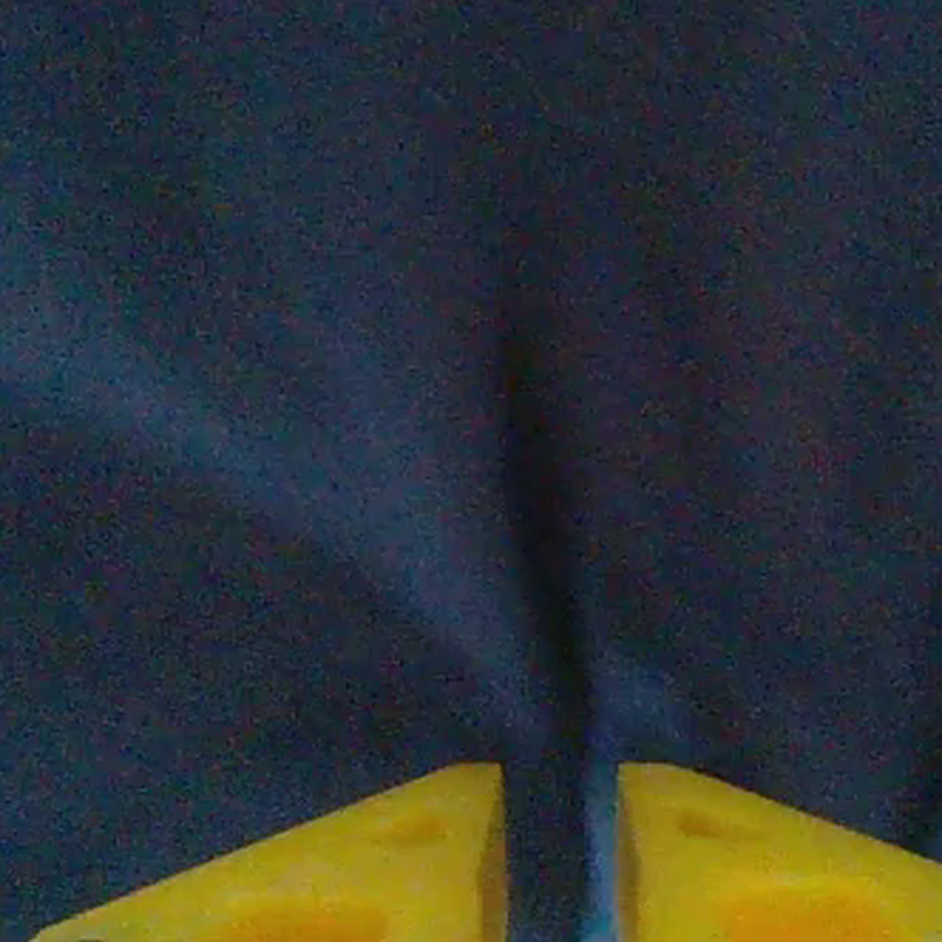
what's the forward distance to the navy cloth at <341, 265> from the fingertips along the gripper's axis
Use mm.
Looks like 17mm.

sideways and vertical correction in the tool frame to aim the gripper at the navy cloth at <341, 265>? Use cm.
Go 1.8cm to the left and 4.3cm up.

